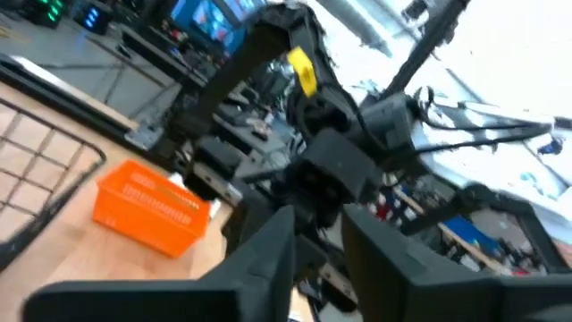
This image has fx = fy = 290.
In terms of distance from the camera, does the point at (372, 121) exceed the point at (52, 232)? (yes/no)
No

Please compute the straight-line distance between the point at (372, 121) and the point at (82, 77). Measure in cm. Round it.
364 cm

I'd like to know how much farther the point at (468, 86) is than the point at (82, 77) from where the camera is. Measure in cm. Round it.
96 cm

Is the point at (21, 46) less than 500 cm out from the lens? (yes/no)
Yes

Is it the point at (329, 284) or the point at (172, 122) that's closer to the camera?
The point at (329, 284)

